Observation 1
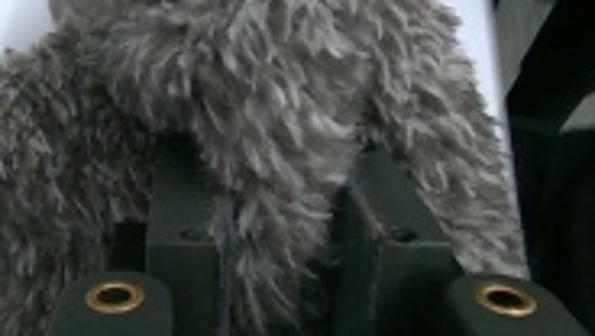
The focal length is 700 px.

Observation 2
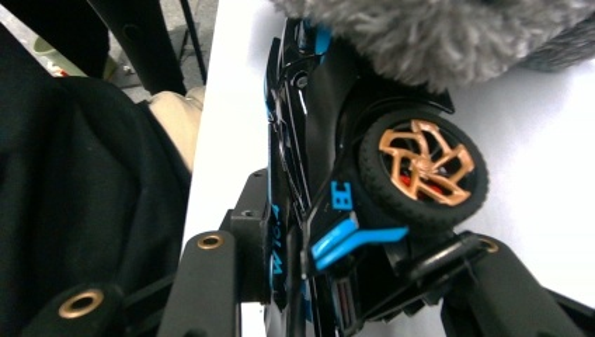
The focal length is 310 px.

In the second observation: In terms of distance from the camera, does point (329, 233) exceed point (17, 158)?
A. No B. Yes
A

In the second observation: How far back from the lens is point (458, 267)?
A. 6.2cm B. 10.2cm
A

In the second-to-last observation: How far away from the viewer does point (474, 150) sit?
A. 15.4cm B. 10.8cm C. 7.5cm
B

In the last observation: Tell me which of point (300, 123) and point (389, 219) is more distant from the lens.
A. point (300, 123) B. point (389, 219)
A

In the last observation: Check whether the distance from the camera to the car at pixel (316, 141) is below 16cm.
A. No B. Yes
B

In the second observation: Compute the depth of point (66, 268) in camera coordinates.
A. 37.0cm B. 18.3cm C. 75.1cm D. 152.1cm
B

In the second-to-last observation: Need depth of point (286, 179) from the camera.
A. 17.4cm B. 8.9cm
B

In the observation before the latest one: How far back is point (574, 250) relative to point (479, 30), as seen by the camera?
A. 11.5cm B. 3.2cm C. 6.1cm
C

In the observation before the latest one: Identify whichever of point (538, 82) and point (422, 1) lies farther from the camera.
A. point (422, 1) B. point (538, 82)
B

